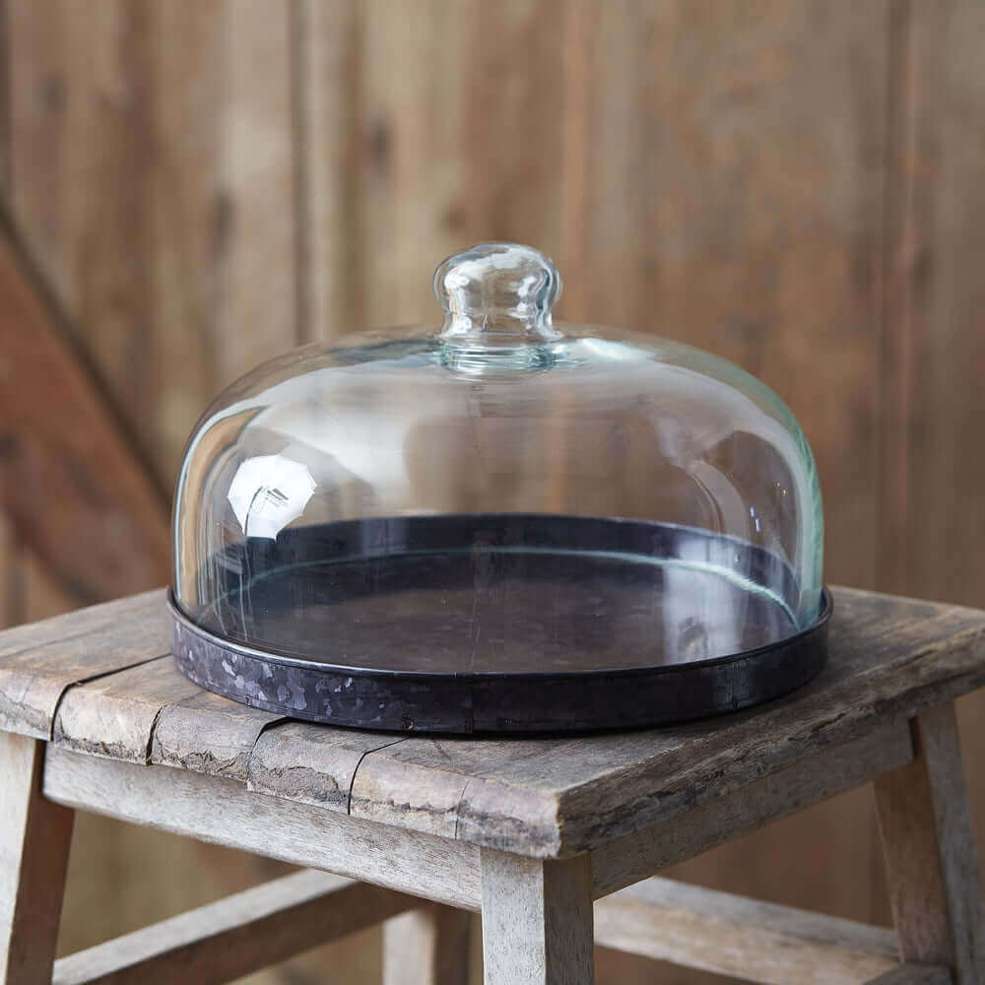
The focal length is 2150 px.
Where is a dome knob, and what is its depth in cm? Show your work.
Position in the image: (497, 295)
Endpoints: (434, 293), (559, 295)
Size in the image = sqrt((559 - 434)^2 + (295 - 293)^2) = 125 px
True size: about 5.9 cm
Distance = focal length * true size / size in the image = 2150 * 5.9 / 125 = 101.5 cm
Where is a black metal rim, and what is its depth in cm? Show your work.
Position in the image: (498, 688)
Endpoints: (183, 673), (804, 683)
Size in the image = sqrt((804 - 183)^2 + (683 - 673)^2) = 621 px
True size: about 25.6 cm
Distance = focal length * true size / size in the image = 2150 * 25.6 / 621 = 88.6 cm
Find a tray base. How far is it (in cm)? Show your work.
Position in the image: (505, 615)
Endpoints: (175, 629), (825, 629)
Size in the image = 825 - 175 = 650 px
True size: about 28.4 cm
Distance = focal length * true size / size in the image = 2150 * 28.4 / 650 = 93.9 cm
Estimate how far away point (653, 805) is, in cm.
84.3
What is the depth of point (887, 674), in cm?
97.2
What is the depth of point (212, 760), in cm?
89.4
